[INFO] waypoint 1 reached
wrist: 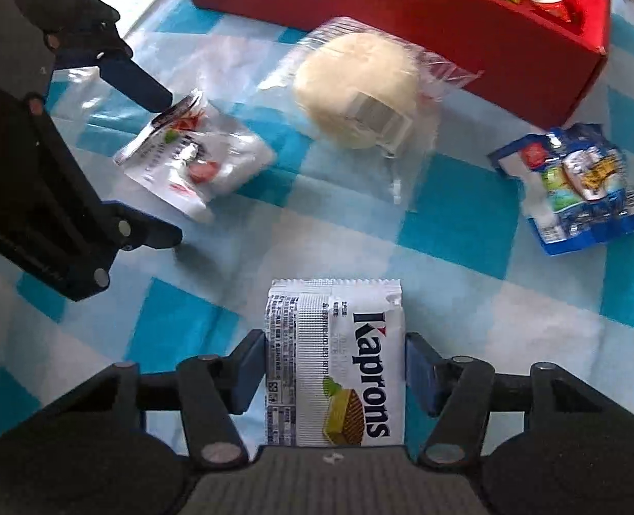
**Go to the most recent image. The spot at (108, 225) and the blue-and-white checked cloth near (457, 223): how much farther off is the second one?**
0.040 m.

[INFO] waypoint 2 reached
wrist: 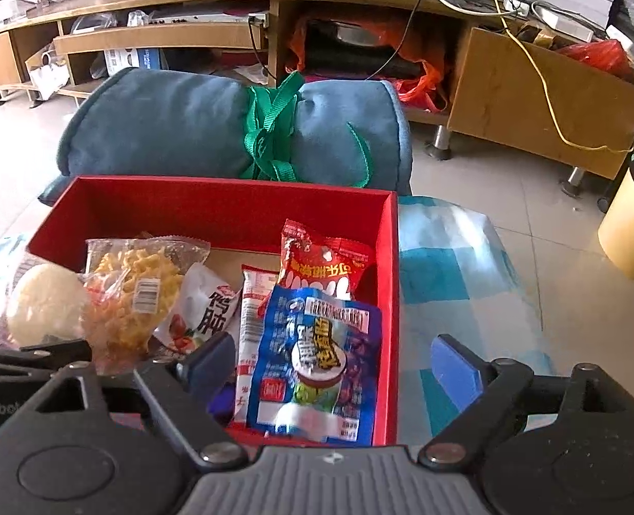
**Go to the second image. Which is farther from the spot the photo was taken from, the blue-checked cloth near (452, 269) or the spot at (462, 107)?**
The spot at (462, 107).

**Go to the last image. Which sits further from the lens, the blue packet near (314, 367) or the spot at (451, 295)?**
The spot at (451, 295).

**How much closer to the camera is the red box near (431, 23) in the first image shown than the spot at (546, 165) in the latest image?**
0.732 m.

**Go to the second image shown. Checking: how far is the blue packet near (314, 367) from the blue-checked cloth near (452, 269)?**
0.166 m.

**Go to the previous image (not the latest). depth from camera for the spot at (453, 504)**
0.044 m.

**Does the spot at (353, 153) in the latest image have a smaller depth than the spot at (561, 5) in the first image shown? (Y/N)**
N.

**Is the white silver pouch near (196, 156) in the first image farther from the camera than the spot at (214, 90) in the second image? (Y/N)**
N.

